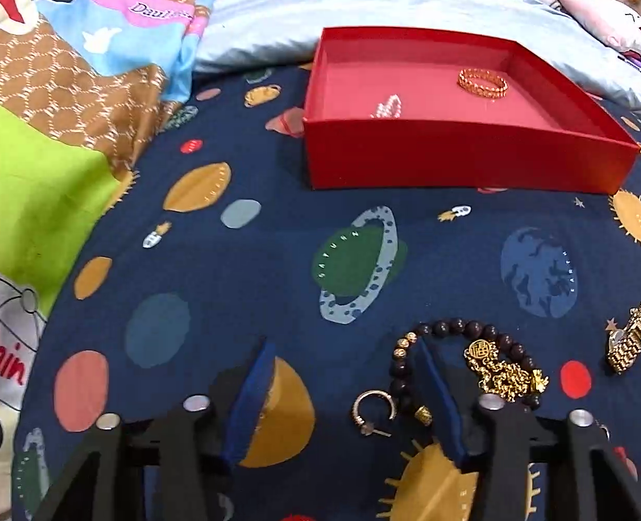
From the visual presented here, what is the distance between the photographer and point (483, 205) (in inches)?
6.73

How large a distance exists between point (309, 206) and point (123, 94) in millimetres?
253

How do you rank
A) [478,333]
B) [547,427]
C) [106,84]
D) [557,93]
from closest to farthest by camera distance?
[547,427], [478,333], [557,93], [106,84]

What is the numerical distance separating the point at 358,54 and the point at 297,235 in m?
0.270

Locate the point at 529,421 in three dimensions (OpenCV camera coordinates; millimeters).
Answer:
(54, 43, 63)

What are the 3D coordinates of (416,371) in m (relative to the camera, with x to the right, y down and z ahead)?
(0.034, 0.040, 0.107)

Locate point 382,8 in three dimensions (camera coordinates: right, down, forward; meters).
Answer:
(0.095, -0.422, 0.405)

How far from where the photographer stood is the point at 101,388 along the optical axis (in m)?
0.127

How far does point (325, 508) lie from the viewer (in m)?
0.093

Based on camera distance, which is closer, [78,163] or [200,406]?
[200,406]

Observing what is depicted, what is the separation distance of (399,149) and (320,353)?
4.45 inches

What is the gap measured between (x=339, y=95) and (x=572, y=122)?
0.224m

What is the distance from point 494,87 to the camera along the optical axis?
10.82 inches

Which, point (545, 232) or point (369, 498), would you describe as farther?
point (545, 232)

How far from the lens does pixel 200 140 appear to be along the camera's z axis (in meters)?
0.253

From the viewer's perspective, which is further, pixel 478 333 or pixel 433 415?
pixel 478 333

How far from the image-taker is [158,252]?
0.177 metres

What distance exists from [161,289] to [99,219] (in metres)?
0.116

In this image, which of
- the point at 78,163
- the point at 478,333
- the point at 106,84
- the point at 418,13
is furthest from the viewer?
the point at 418,13

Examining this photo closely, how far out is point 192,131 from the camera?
0.269 metres

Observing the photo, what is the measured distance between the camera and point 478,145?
0.154m

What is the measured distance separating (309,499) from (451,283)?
4.54 inches

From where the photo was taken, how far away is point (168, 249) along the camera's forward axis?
6.99 inches
